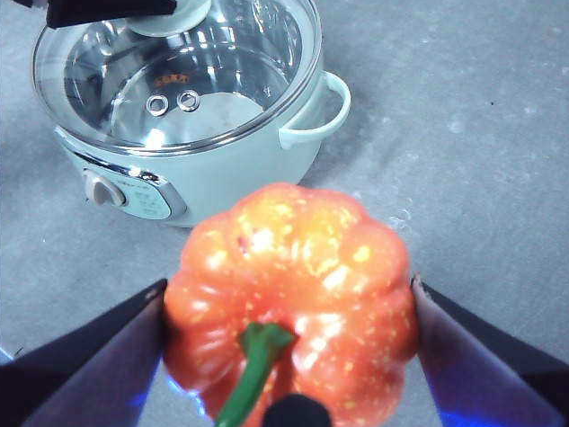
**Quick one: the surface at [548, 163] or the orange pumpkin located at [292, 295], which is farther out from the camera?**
the surface at [548, 163]

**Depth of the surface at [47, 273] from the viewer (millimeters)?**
approximately 400 millimeters

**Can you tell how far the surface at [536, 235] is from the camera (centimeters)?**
approximately 38.8 centimeters

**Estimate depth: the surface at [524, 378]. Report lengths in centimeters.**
approximately 6.2 centimeters

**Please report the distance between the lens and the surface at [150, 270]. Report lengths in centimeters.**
approximately 39.6 centimeters

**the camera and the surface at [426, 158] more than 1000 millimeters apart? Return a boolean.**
false

